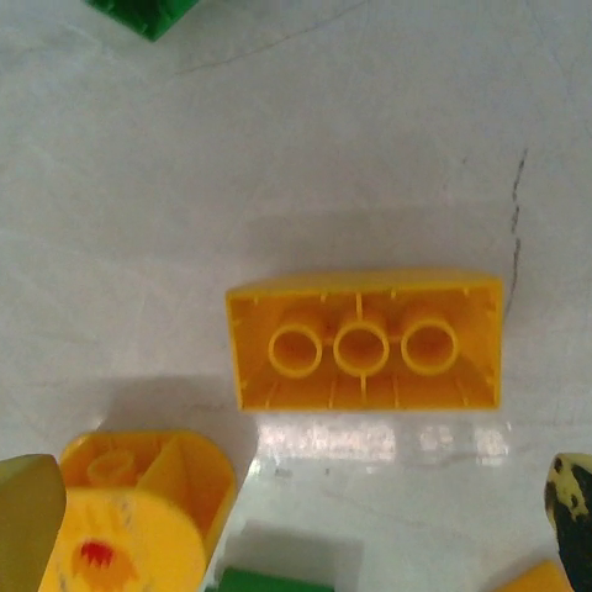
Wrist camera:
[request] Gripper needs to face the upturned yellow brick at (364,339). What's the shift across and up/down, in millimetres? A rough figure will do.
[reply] Right: 16 mm, up: 8 mm
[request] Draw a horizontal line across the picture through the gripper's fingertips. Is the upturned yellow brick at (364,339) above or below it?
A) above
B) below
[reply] A
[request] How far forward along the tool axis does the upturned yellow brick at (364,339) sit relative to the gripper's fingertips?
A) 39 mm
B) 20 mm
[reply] A
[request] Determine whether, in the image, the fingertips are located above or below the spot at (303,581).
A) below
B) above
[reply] B
